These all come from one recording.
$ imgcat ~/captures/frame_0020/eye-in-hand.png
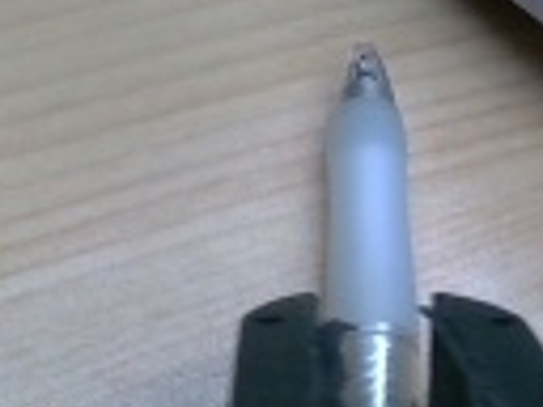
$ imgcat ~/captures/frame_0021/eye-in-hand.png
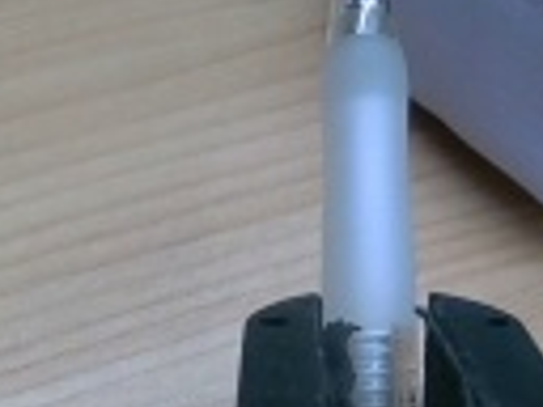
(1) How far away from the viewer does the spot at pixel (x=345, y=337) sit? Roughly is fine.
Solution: 10 centimetres
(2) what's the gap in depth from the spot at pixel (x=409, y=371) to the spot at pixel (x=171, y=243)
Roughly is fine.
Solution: 7 centimetres
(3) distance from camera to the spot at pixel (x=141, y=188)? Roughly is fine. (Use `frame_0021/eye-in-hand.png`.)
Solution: 18 centimetres
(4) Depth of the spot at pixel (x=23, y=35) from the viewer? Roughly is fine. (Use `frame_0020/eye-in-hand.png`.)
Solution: 15 centimetres
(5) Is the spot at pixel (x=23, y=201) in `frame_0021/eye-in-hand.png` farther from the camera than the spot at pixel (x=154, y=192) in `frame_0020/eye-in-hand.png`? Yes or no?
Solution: yes
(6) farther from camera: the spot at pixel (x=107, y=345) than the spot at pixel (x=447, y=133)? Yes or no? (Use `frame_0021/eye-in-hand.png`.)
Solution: no
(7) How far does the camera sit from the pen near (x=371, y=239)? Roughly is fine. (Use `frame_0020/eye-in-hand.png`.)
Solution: 11 centimetres
